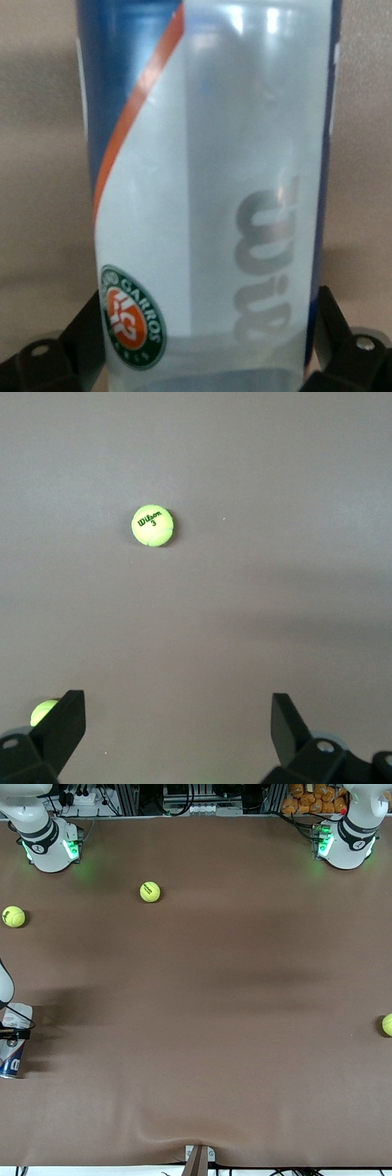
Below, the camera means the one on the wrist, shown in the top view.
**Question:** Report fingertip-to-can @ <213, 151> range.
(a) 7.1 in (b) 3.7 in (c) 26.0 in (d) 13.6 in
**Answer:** (b)

